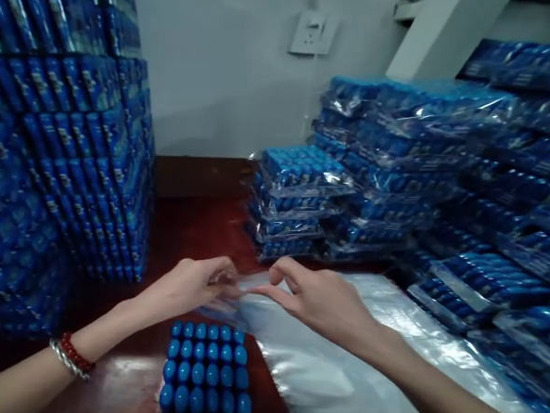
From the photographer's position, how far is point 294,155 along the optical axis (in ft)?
2.136

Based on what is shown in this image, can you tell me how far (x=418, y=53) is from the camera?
0.786 metres

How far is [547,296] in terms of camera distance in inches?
21.81

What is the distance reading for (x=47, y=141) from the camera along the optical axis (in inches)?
13.43

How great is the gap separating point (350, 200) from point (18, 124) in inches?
24.51

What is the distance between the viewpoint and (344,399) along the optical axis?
41.7 centimetres

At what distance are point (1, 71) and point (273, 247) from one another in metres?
0.595

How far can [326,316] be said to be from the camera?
26.2 centimetres

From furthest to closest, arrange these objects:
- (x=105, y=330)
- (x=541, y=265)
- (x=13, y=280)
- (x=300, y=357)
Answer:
(x=541, y=265) → (x=300, y=357) → (x=13, y=280) → (x=105, y=330)

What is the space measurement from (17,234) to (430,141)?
0.646 m

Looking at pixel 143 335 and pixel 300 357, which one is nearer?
pixel 300 357

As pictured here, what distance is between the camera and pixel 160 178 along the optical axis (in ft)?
3.287

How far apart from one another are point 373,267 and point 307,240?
0.192 metres

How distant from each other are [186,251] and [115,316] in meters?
0.511

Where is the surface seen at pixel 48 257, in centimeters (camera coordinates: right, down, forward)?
(-35.0, 10.1, 37.6)

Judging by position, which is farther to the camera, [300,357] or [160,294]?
[300,357]

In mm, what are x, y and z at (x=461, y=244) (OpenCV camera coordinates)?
(360, 112, 709)

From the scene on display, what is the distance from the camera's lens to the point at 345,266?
0.771 m

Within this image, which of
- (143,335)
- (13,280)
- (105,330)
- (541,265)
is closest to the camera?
(105,330)

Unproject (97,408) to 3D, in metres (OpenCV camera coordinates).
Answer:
(-0.237, 0.373, 0.308)

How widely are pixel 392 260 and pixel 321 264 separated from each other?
15.6 centimetres

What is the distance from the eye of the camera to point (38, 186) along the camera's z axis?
0.366 m
